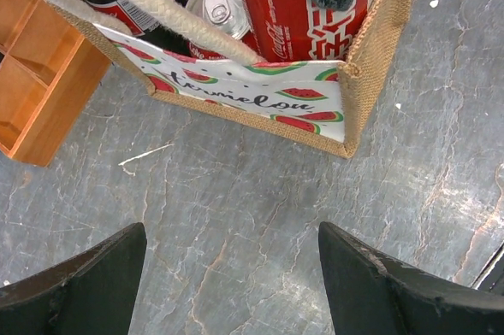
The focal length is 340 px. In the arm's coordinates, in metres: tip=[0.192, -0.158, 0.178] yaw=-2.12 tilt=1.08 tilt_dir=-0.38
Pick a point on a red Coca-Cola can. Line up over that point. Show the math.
Red Coca-Cola can: pixel (216, 1)
Going straight down, the gripper lands at: (287, 235)
Error right in the image ≈ -0.023 m
Error up in the image ≈ 0.154 m
Image right, in the arm's axes = (cos(yaw), sin(yaw)) = (cos(-2.12), sin(-2.12)) = (-0.522, -0.853)
Image up, in the arm's axes = (-sin(yaw), cos(yaw)) = (0.853, -0.522)
Move = error right * image right + error up * image up = -0.023 * (-0.522, -0.853) + 0.154 * (0.853, -0.522) = (0.143, -0.061) m
Target = tip + move = (0.192, -0.158) + (0.143, -0.061) = (0.335, -0.219) m
Distance to move = sqrt(0.143^2 + (-0.061)^2) = 0.155 m
Already lined up (within 0.02 m)? 0.155 >= 0.02, so no
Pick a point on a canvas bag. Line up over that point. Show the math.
Canvas bag: pixel (324, 97)
Going straight down, the gripper lands at: (287, 235)
Error right in the image ≈ 0.042 m
Error up in the image ≈ 0.081 m
Image right, in the arm's axes = (cos(yaw), sin(yaw)) = (cos(-2.12), sin(-2.12)) = (-0.522, -0.853)
Image up, in the arm's axes = (-sin(yaw), cos(yaw)) = (0.853, -0.522)
Move = error right * image right + error up * image up = 0.042 * (-0.522, -0.853) + 0.081 * (0.853, -0.522) = (0.047, -0.078) m
Target = tip + move = (0.192, -0.158) + (0.047, -0.078) = (0.239, -0.236) m
Distance to move = sqrt(0.047^2 + (-0.078)^2) = 0.091 m
Already lined up (within 0.02 m)? 0.091 >= 0.02, so no
